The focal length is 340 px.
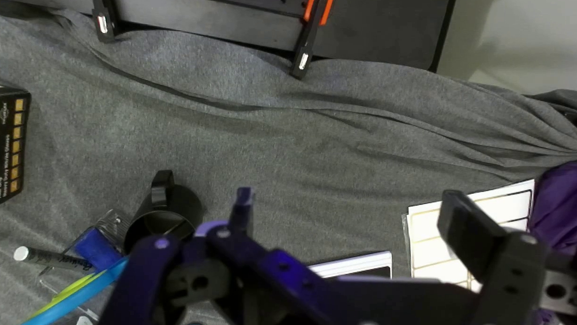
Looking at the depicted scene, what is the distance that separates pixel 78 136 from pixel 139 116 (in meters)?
0.080

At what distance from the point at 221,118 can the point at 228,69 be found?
0.210 feet

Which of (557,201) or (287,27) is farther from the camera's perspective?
(557,201)

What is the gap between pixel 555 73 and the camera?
34.52 inches

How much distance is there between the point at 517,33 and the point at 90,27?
0.901 meters

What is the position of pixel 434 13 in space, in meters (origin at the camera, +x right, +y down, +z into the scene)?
(0.197, -0.201, 0.469)

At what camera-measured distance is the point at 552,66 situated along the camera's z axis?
869mm

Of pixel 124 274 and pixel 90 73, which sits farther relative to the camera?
pixel 90 73

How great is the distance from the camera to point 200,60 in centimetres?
42.4

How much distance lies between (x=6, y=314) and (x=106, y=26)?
0.426 meters

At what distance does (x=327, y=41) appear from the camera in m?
0.456

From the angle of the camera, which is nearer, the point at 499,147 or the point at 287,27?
the point at 287,27

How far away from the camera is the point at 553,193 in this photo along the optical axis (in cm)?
49.2

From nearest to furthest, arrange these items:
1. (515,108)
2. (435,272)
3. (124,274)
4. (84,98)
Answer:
1. (124,274)
2. (84,98)
3. (515,108)
4. (435,272)

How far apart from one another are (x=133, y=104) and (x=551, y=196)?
23.10 inches

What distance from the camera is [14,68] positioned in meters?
0.405

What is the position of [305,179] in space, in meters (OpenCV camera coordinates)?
(0.024, 0.023, 0.478)

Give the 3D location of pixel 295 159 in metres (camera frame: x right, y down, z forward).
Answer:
(0.009, -0.004, 0.471)

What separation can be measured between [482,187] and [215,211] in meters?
0.387

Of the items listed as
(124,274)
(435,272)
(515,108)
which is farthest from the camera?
(435,272)

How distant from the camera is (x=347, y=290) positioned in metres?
0.093

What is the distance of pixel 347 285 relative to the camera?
0.097m

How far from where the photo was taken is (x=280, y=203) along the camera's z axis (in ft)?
1.588
